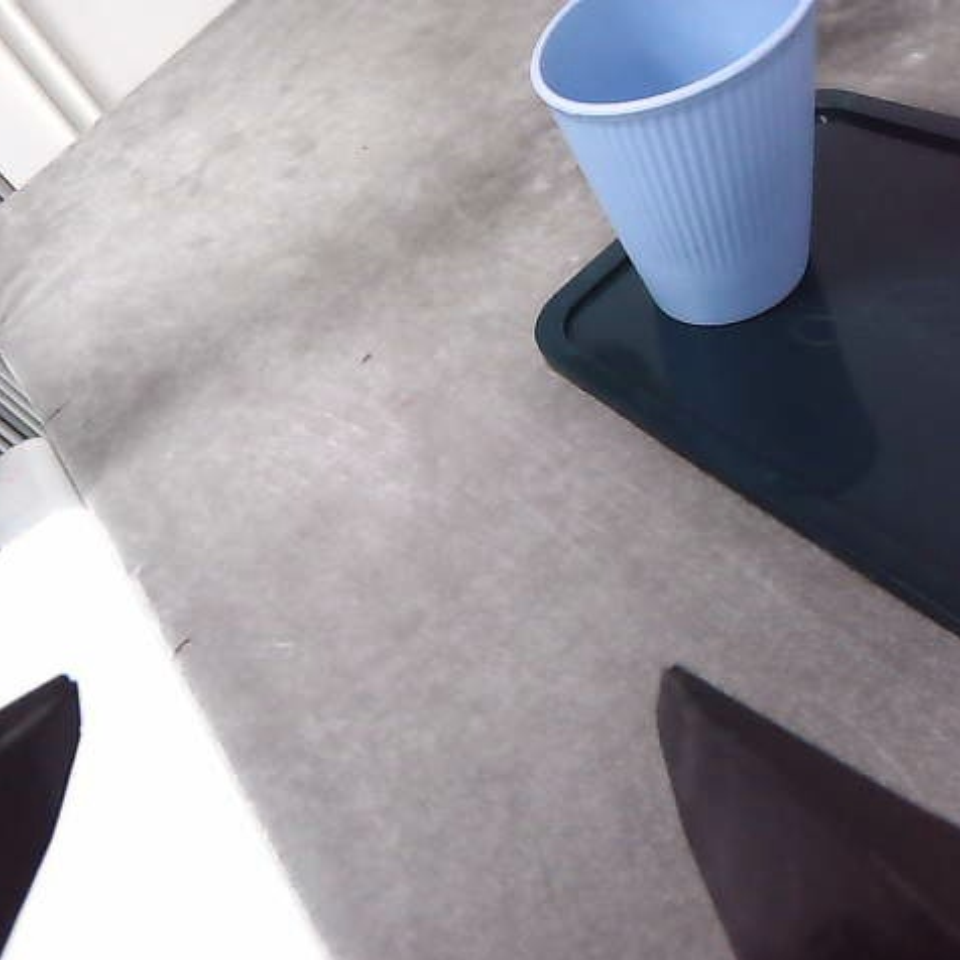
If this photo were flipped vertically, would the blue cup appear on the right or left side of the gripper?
Right.
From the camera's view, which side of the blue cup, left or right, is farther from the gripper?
Right.
